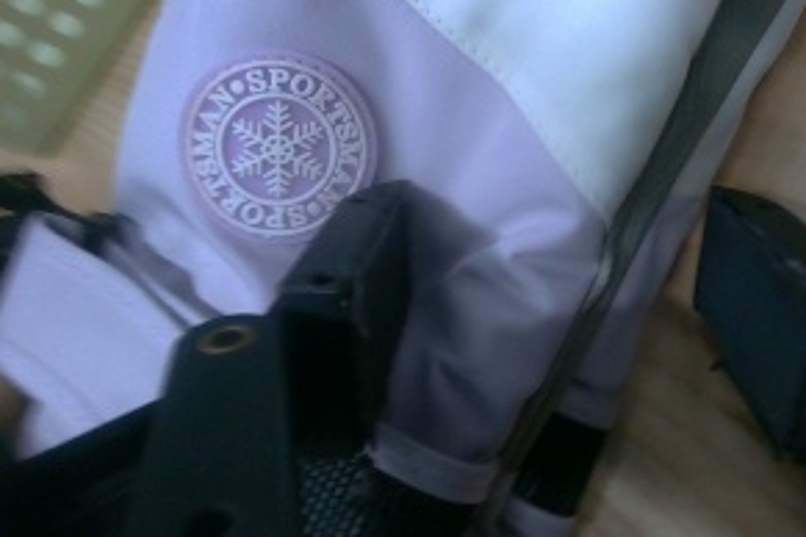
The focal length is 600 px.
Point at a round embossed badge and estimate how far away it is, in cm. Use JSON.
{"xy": [278, 128], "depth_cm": 9.9}
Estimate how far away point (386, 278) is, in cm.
8.5
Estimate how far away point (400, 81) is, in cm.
9.9
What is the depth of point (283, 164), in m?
0.101
